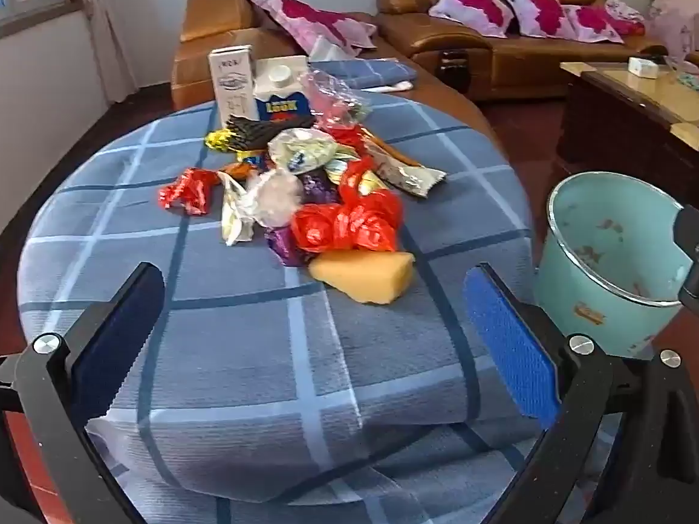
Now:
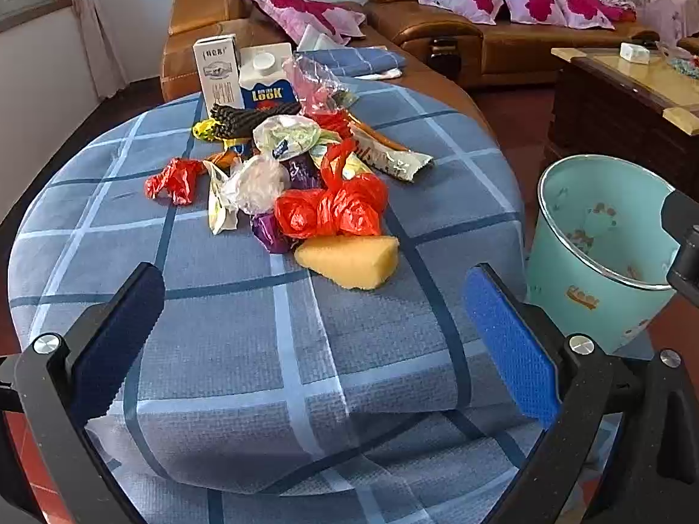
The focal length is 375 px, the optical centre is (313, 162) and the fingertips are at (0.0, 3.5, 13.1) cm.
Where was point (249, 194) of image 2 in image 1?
[266, 207]
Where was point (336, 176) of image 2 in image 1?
[353, 192]
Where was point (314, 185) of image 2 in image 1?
[329, 199]
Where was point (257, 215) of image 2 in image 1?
[273, 228]
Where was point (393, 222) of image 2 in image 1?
[407, 238]
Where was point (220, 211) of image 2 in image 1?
[235, 222]
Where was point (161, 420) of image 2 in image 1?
[175, 429]
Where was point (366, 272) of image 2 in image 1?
[381, 287]
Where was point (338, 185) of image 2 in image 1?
[355, 201]
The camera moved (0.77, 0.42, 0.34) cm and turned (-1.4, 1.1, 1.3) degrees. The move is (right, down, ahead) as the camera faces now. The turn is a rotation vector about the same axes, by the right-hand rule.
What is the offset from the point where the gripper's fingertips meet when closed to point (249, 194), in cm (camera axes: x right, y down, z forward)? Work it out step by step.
In image 1: (266, 207)
Lens distortion: small
Corrected for the turn = (266, 207) rotated by (1.4, -1.1, -1.3) degrees = (260, 199)
Parallax in x = 260 - 249 = 11 px
Pixels from centre = 260 - 313 = -53 px
Depth = (focal length * move right - pixels from centre * move ahead) / parallax = (375 * 0.77 - (-53) * 0.34) / 11 = (288.75 - (-18.02)) / 11 = 306.77 / 11 = 27.9 cm
Right of the camera = (x - centre x) * depth / focal length = (249 - 313) * 27.9 / 375 = -4.8 cm
Down from the camera = (y - centre y) * depth / focal length = (194 - 162) * 27.9 / 375 = 2.4 cm
From the fingertips = (right, down, depth) - fingertips = (-4.8, 2.4, 27.9) - (0.0, 3.5, 13.1) = (-4.8, -1.1, 14.8) cm
Between the fingers? no
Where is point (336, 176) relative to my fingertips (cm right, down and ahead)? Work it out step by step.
In image 1: (353, 192)
Lens distortion: small
Corrected for the turn = (353, 192) rotated by (1.4, -1.1, -1.3) degrees = (346, 182)
Parallax in x = 346 - 336 = 10 px
Pixels from centre = 346 - 313 = 33 px
Depth = (focal length * move right - pixels from centre * move ahead) / parallax = (375 * 0.77 - 33 * 0.34) / 10 = (288.75 - 11.22) / 10 = 277.53 / 10 = 27.8 cm
Right of the camera = (x - centre x) * depth / focal length = (336 - 313) * 27.8 / 375 = 1.7 cm
Down from the camera = (y - centre y) * depth / focal length = (176 - 162) * 27.8 / 375 = 1.0 cm
From the fingertips = (right, down, depth) - fingertips = (1.7, 1.0, 27.8) - (0.0, 3.5, 13.1) = (1.7, -2.5, 14.7) cm
Between the fingers? no
